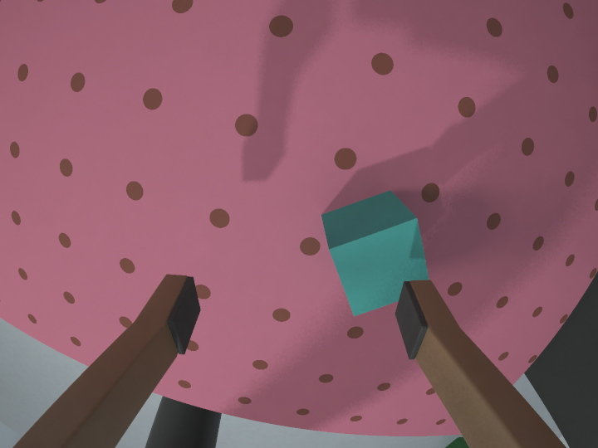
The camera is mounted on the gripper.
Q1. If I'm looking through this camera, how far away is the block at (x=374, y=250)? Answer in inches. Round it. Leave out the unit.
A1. 5

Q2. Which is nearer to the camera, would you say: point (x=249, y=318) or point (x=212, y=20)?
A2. point (x=212, y=20)

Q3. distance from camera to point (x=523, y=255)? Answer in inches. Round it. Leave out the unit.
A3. 7

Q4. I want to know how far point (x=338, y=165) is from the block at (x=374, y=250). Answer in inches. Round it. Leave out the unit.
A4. 2

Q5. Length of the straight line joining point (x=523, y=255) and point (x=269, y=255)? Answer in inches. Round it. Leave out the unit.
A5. 7

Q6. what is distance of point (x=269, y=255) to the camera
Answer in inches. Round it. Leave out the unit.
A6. 7

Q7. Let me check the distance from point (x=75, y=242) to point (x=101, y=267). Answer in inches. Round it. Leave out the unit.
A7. 1

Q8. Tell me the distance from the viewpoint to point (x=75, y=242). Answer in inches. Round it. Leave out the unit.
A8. 7

